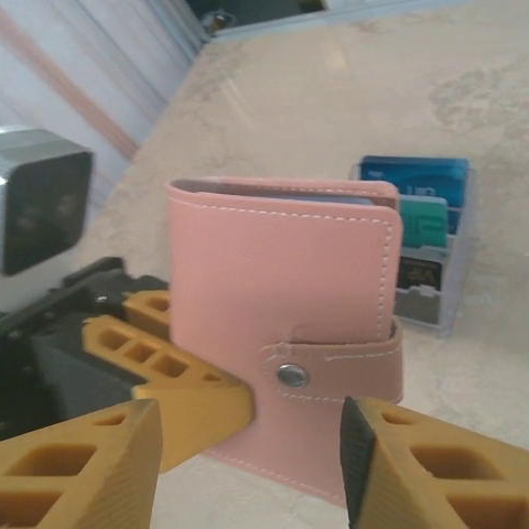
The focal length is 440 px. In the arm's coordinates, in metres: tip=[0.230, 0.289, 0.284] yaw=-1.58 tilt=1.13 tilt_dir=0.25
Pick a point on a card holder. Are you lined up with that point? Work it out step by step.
Card holder: pixel (281, 287)
Where the gripper would land, going straight down: (450, 512)
Gap right in the image ≈ 0.000 m
Gap up in the image ≈ 0.042 m
Image right, in the arm's axes = (cos(yaw), sin(yaw)) = (cos(-1.58), sin(-1.58)) = (-0.009, -1.000)
Image up, in the arm's axes = (-sin(yaw), cos(yaw)) = (1.000, -0.009)
Move = gap right × image right + gap up × image up = 0.000 × (-0.009, -1.000) + 0.042 × (1.000, -0.009) = (0.042, 0.000) m
Goal = tip + move = (0.230, 0.289) + (0.042, 0.000) = (0.272, 0.289) m
Length of the move = √(0.042² + 0.000²) = 0.042 m
Lined up (within 0.02 m)? 0.042 ≥ 0.02, so no
